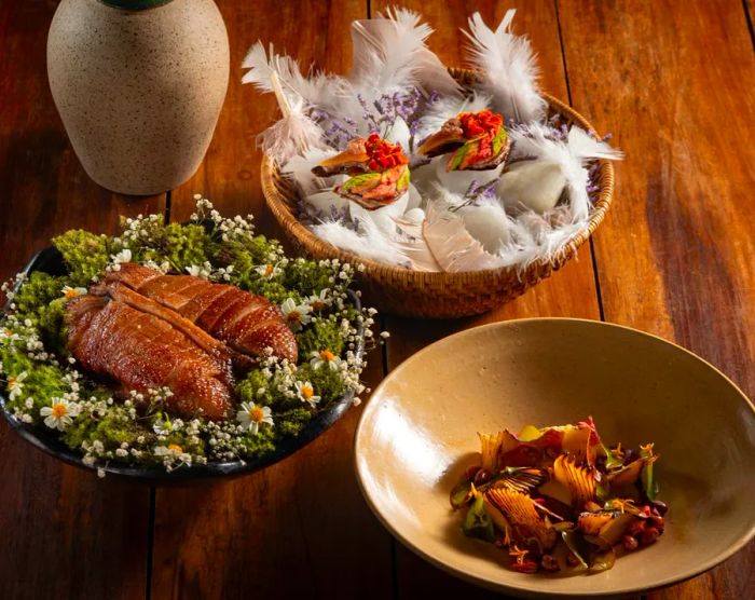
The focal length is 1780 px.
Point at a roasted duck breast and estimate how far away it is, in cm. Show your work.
Position in the image: (216, 310)
Endpoints: (110, 273), (296, 344)
Size in the image = √((296 − 110)² + (344 − 273)²) = 199 px
True size ≈ 11.5 cm
Depth = focal length × true size / size in the image = 1780 × 11.5 / 199 = 102.9 cm
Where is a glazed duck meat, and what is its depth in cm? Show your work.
Position in the image: (174, 337)
Endpoints: (66, 319), (297, 352)
Size in the image = √((297 − 66)² + (352 − 319)²) = 233 px
True size ≈ 13.2 cm
Depth = focal length × true size / size in the image = 1780 × 13.2 / 233 = 100.8 cm
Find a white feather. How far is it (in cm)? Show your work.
Position in the image: (506, 68)
Endpoints: (479, 13), (532, 120)
Size in the image = √((532 − 479)² + (120 − 13)²) = 119 px
True size ≈ 8.0 cm
Depth = focal length × true size / size in the image = 1780 × 8.0 / 119 = 119.7 cm
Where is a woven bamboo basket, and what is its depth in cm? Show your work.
Position in the image: (434, 286)
Endpoints: (304, 254), (595, 228)
Size in the image = √((595 − 304)² + (254 − 228)²) = 292 px
True size ≈ 17.7 cm
Depth = focal length × true size / size in the image = 1780 × 17.7 / 292 = 107.9 cm
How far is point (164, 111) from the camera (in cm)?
116.2
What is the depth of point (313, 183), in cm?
113.6
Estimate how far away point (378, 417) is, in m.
0.999
